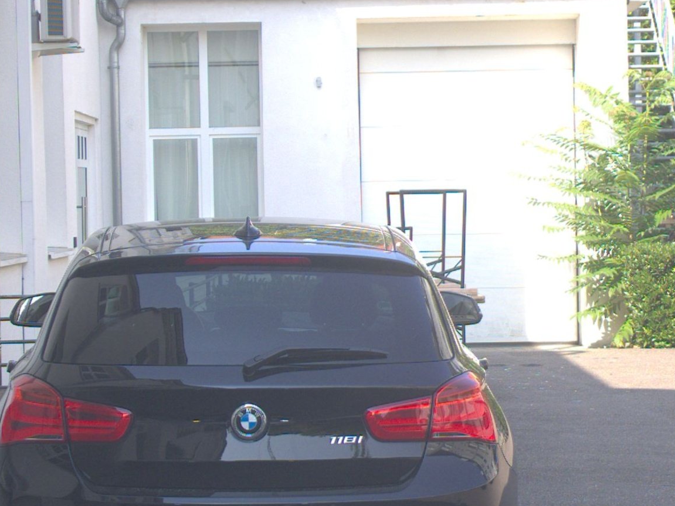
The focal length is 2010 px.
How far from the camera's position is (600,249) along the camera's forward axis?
2251 cm

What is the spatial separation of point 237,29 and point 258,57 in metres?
0.43

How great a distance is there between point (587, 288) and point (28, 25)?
8.82 m

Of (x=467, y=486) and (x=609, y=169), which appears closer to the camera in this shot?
(x=467, y=486)

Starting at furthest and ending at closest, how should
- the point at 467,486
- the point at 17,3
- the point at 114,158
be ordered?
the point at 114,158, the point at 17,3, the point at 467,486

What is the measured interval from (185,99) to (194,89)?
170 mm

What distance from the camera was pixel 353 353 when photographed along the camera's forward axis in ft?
19.7

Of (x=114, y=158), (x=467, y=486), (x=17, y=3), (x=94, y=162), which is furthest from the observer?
(x=114, y=158)

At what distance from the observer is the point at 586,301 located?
2271 centimetres

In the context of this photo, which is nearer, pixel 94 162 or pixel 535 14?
pixel 94 162

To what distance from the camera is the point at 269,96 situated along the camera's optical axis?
22635mm

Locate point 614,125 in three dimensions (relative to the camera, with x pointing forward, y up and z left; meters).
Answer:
(21.91, 1.39, -3.02)

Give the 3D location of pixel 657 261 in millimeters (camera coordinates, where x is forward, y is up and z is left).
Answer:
(20114, -84, -3198)

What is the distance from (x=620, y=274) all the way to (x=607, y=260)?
659 mm

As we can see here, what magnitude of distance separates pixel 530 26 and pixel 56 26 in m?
7.33

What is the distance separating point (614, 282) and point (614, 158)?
4.43ft

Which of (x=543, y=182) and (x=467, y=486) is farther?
(x=543, y=182)

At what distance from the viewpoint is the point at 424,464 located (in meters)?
6.03

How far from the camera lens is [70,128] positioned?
18.8 m

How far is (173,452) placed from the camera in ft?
19.5

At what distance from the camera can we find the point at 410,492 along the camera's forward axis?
6.03 meters

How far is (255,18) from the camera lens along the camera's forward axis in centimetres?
2195

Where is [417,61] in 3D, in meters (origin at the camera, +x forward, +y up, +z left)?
(22.65, 2.15, -0.90)
